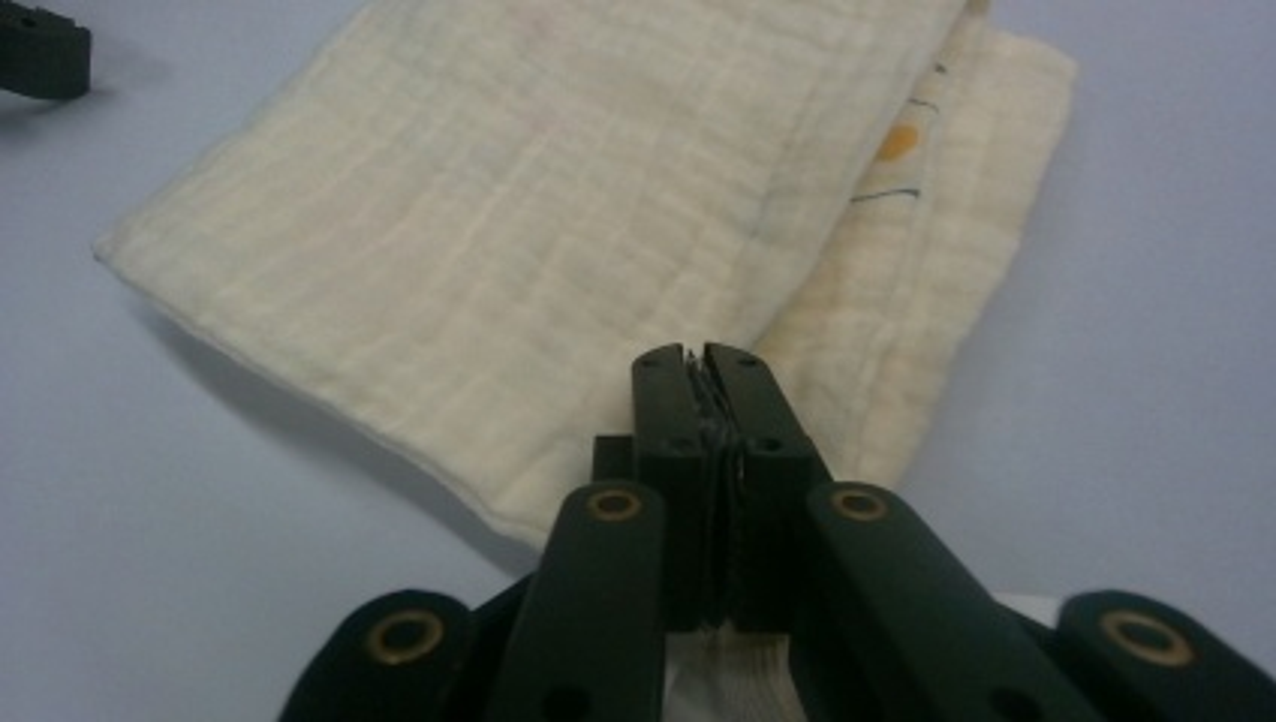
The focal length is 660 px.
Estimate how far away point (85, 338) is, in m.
0.148
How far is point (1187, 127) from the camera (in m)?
0.146
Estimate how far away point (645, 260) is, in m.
0.142
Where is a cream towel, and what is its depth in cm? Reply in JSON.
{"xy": [534, 191], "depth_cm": 15.7}
